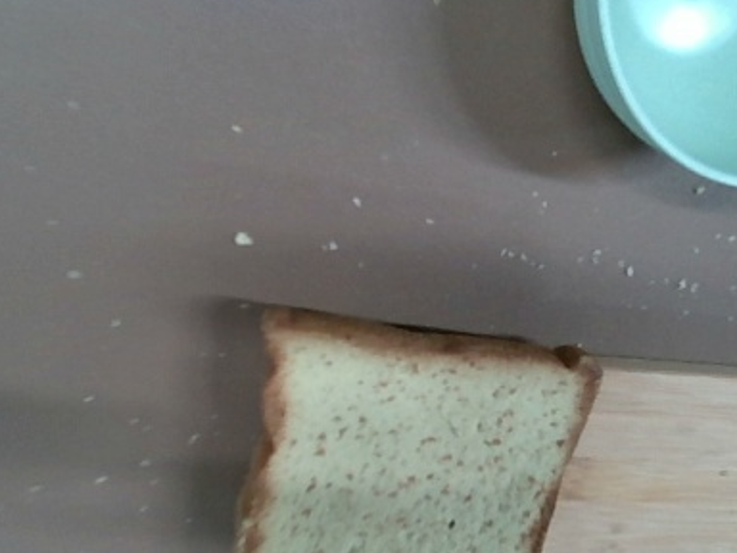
From the lens, the spot at 528,452 is about 254 mm away.
The camera sees the spot at 43,127 at a depth of 233 mm.
Along the camera's viewing axis, the spot at 365,285 is 264 mm out.
The depth of the spot at 684,279 is 285 mm.
